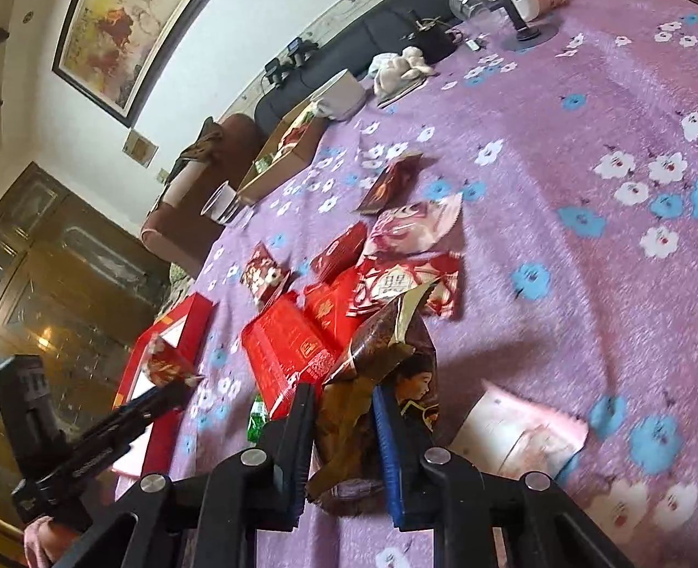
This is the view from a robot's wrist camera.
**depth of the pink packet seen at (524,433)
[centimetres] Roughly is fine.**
10 centimetres

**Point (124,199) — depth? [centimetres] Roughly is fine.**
261 centimetres

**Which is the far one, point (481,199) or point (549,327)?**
Point (481,199)

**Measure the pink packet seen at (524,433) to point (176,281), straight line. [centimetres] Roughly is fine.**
294 centimetres

